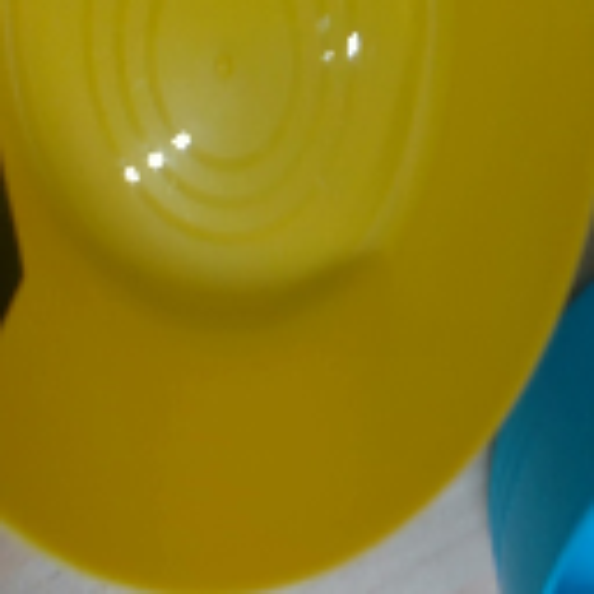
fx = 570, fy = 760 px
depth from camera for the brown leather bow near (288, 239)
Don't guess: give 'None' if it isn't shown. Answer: None
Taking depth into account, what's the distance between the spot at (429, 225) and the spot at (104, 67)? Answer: About 7.3 cm
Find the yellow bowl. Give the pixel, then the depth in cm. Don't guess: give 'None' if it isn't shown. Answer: (280, 280), 13.1 cm
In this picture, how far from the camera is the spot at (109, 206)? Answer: About 12.7 cm
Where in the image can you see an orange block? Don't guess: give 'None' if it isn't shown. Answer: None
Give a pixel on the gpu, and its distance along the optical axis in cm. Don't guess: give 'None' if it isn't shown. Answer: None
